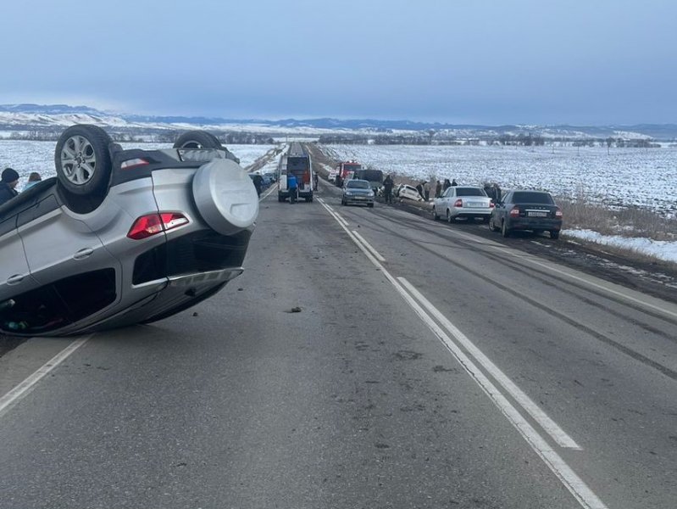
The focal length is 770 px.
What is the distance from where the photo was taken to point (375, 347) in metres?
8.43

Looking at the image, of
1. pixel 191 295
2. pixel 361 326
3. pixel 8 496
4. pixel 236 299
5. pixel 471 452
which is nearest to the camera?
pixel 8 496

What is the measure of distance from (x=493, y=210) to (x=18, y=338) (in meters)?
20.4

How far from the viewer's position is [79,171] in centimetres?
738

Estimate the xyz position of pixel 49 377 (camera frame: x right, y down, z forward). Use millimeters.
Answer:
(-2603, 1111, 6938)

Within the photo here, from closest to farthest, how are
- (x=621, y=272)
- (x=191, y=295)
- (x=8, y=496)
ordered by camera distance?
(x=8, y=496) < (x=191, y=295) < (x=621, y=272)

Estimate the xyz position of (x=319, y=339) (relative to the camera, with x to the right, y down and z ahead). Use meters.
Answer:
(-0.22, 0.97, 8.77)

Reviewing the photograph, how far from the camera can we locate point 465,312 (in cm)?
1085

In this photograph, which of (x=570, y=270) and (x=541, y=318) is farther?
(x=570, y=270)

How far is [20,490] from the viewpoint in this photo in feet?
14.8

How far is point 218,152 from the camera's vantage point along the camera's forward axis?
805cm

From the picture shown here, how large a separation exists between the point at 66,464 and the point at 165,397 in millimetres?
1526

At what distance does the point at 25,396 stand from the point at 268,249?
1248 cm

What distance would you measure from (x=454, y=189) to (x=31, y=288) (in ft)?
81.1

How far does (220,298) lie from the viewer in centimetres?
1146

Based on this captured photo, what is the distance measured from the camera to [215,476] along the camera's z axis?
4770 millimetres

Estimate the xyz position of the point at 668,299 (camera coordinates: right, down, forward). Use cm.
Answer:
(567, 76, 1322)

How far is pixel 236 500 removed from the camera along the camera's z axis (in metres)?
4.41

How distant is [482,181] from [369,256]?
177 ft

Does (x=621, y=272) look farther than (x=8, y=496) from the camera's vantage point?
Yes

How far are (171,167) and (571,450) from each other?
4334mm

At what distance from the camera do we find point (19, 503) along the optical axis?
4.34 metres

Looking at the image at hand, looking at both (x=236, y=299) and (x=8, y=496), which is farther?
(x=236, y=299)
